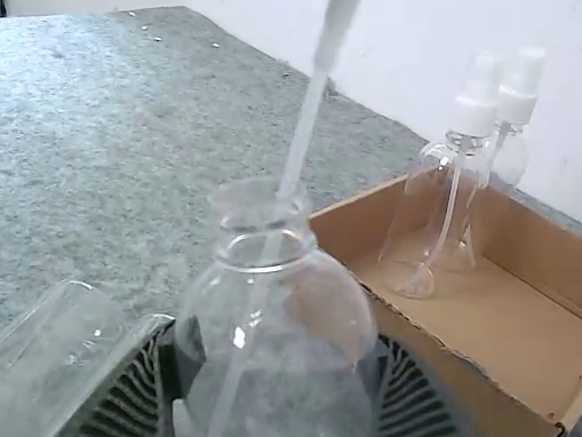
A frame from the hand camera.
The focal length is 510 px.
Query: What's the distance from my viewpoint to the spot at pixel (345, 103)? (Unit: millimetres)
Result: Along the camera's viewing axis, the spot at pixel (345, 103) is 590 millimetres out.
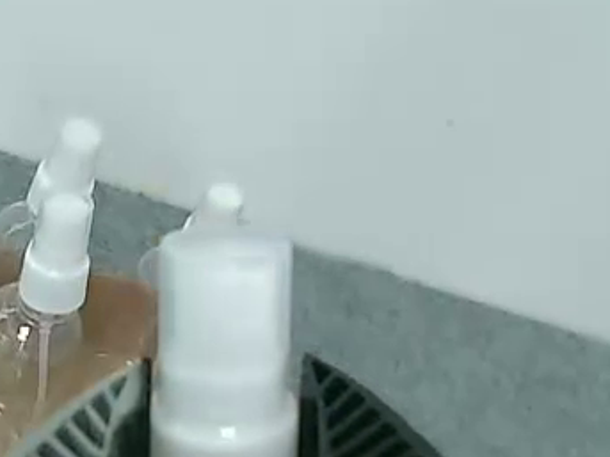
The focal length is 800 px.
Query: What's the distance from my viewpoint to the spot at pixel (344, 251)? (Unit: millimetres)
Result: Along the camera's viewing axis, the spot at pixel (344, 251) is 666 millimetres out.
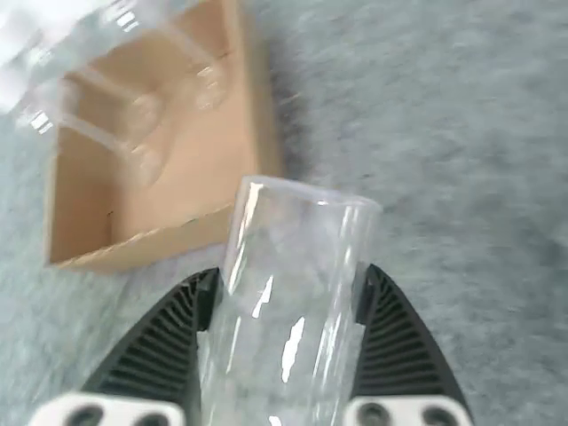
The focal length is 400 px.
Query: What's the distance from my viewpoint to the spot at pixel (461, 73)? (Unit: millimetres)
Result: Along the camera's viewing axis, the spot at pixel (461, 73) is 265 millimetres out.
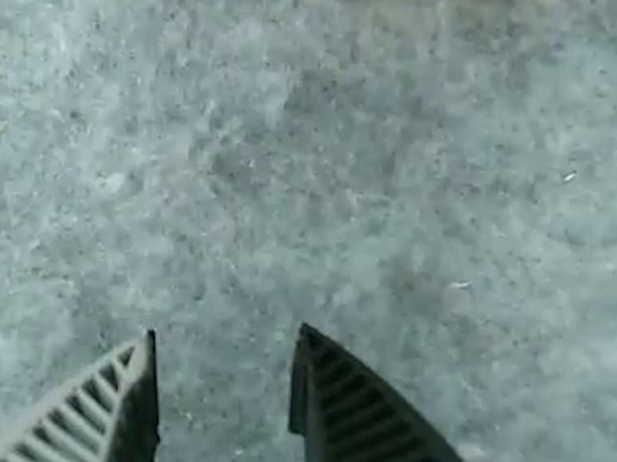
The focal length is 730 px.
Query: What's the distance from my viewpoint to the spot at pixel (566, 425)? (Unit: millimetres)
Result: Along the camera's viewing axis, the spot at pixel (566, 425) is 167 millimetres out.
